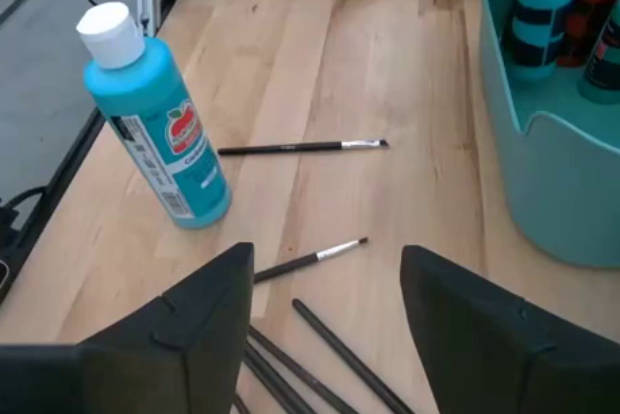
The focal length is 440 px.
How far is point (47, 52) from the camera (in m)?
2.04
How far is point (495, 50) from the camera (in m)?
0.28
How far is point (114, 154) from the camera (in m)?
0.39
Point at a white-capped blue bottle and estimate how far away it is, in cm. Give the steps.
Position in the image: (134, 83)
Edges: (116, 134), (188, 94)
Span in pixels = √((188 − 116)² + (134 − 94)²) = 82 px
True span ≈ 4.6 cm
Distance from the camera = focal length × true span ÷ span in pixels = 440 × 4.6 ÷ 82 = 24.7 cm
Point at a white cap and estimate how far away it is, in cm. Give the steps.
Position in the image: (111, 34)
Edges: (96, 7), (126, 64)
Span in pixels = √((126 − 96)² + (64 − 7)²) = 64 px
True span ≈ 3.1 cm
Distance from the camera = focal length × true span ÷ span in pixels = 440 × 3.1 ÷ 64 = 21.3 cm
